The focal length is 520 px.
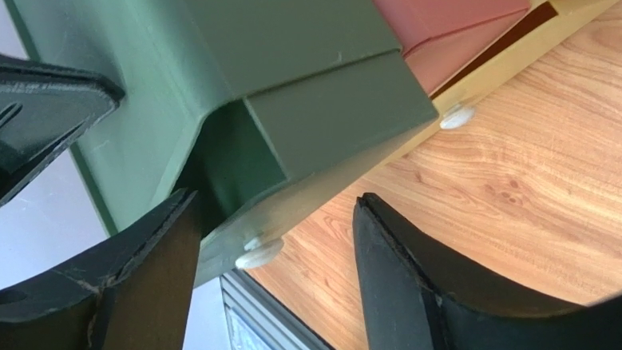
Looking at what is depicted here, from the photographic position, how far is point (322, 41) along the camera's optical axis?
0.453 ft

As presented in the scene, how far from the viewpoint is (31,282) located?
0.081 meters

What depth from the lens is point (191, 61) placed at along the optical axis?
0.121m

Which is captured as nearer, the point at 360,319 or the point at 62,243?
the point at 360,319

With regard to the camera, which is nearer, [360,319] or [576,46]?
[576,46]

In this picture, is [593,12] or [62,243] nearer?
[593,12]

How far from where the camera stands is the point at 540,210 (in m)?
0.321

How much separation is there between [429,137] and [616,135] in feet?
0.404

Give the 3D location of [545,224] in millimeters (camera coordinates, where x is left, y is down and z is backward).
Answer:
(-140, 29, -321)

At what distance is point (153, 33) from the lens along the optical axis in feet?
0.410

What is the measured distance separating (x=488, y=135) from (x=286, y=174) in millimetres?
240

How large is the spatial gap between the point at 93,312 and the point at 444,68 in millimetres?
168

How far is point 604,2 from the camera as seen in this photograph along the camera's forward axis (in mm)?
225

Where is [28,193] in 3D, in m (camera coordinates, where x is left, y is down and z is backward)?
(0.333, 0.022, -0.584)

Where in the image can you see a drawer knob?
(260,252)

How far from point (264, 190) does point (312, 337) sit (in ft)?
1.789

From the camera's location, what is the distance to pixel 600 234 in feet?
0.972

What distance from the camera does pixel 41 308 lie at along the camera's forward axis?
0.201 feet
